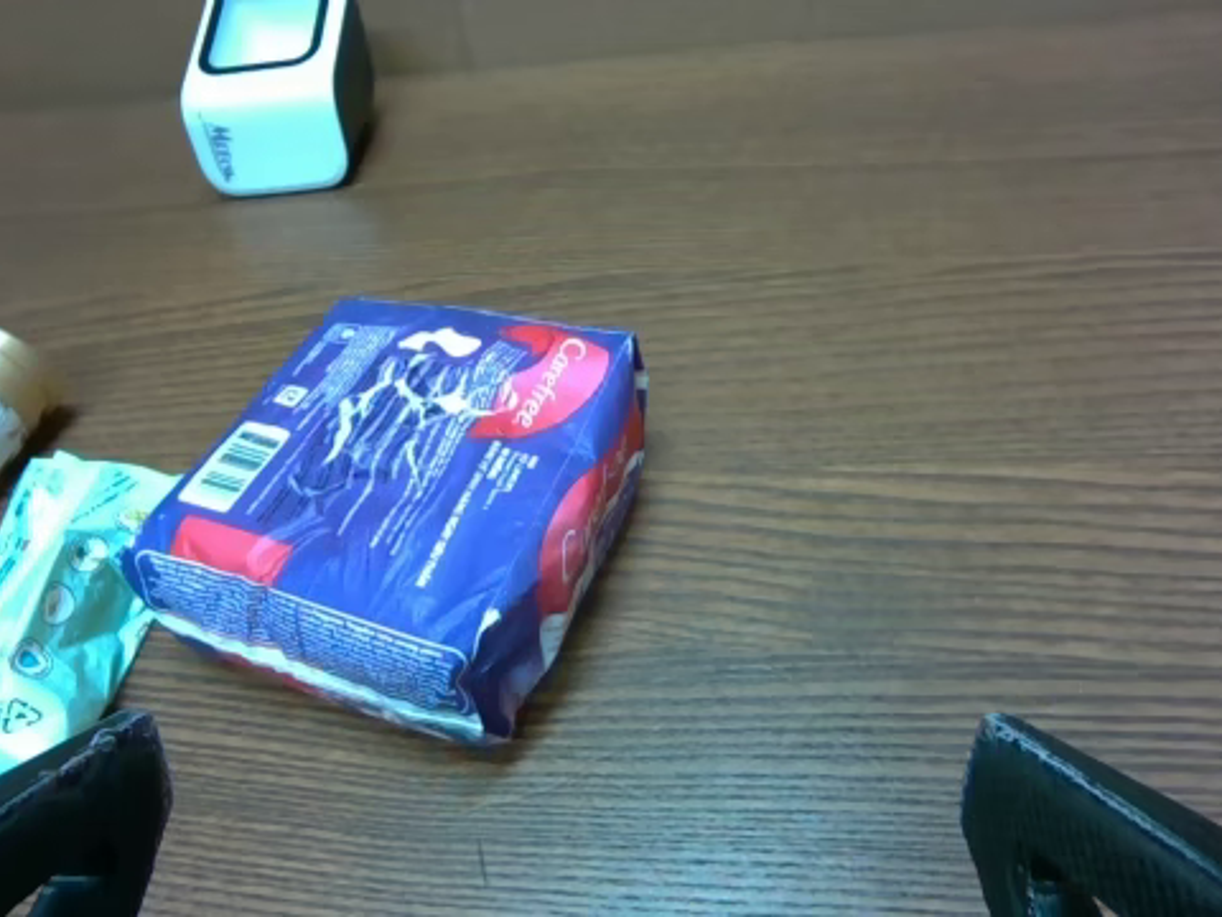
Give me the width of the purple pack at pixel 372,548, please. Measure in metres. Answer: About 0.119 m across.
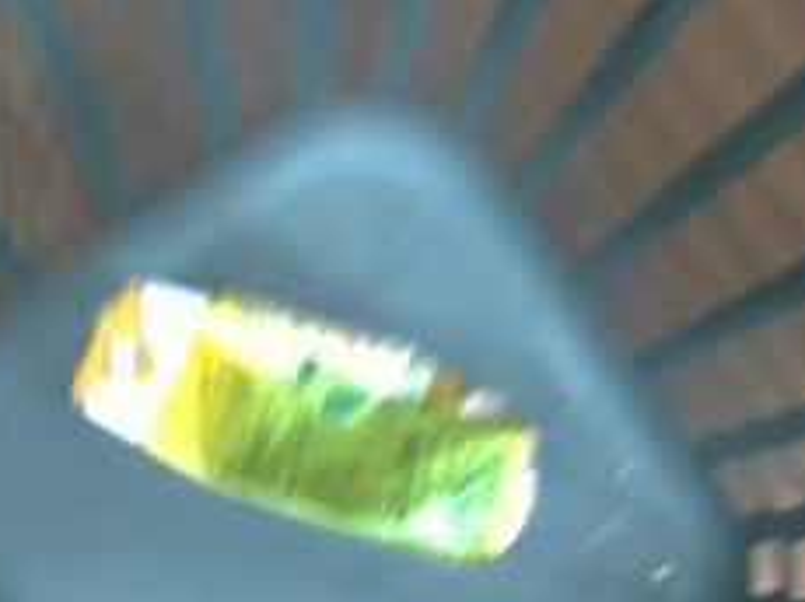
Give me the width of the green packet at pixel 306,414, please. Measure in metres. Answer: About 0.064 m across.
